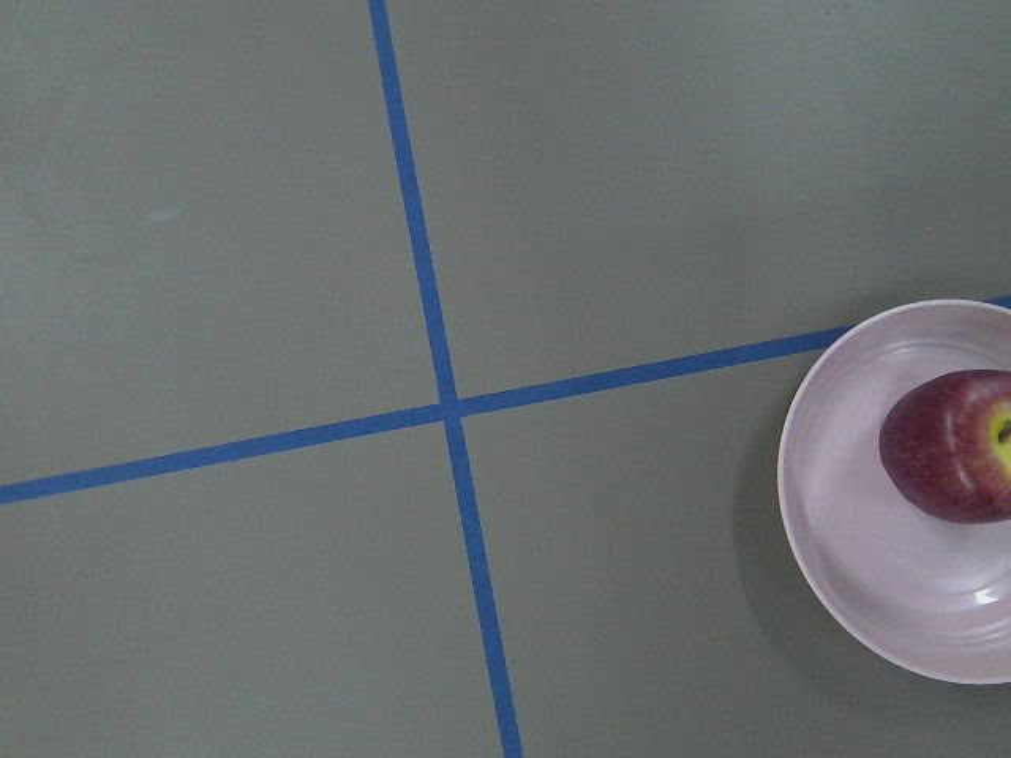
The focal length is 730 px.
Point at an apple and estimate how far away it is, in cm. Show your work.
Location: (945, 433)
Endpoints: (944, 375), (944, 520)
Apparent span = 520 − 375 = 145 px
True span ≈ 7.1 cm
Distance = focal length × true span / apparent span = 730 × 7.1 / 145 = 35.7 cm
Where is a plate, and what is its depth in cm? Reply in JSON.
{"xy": [913, 583], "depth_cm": 39.6}
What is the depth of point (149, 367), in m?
0.414
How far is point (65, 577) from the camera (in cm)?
39.9
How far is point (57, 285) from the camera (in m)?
0.419
